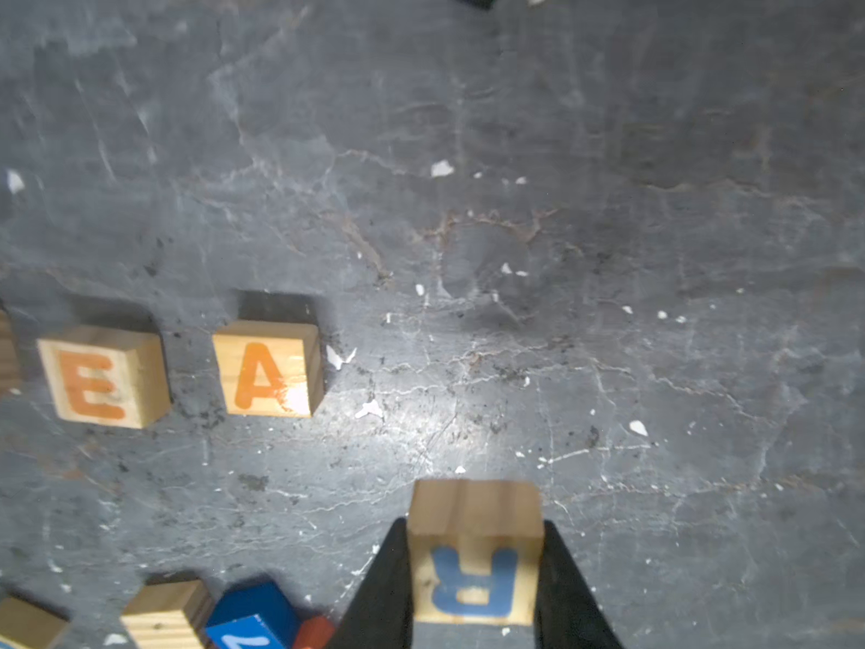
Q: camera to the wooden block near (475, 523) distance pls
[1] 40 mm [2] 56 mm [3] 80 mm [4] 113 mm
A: 3
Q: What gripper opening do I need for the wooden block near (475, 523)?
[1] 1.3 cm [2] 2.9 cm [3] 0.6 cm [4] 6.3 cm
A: 2
